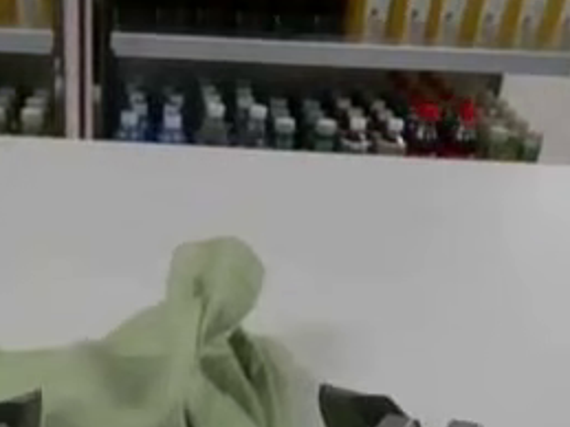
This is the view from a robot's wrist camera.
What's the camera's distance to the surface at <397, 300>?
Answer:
About 0.390m.
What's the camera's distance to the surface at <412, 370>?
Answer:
About 0.333m.
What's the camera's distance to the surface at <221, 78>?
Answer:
About 1.608m.
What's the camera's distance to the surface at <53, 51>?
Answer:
About 1.293m.
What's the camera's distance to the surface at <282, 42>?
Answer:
About 1.341m.
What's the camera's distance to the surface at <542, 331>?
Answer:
About 0.379m.
